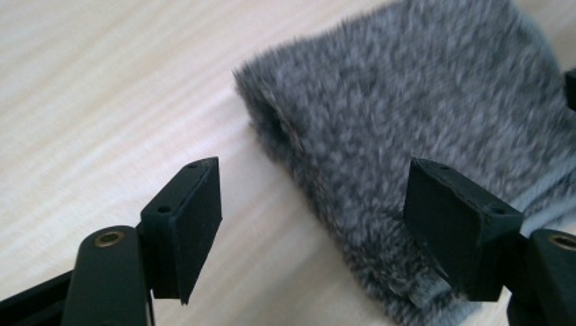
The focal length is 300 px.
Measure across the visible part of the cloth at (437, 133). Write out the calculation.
Physical size: about 14.2 cm
Edges: (318, 218), (551, 53)
Apparent size = sqrt((551 - 318)^2 + (218 - 53)^2) = 286 px
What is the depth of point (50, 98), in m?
0.16
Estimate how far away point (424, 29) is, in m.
0.15
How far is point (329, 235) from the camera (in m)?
0.14
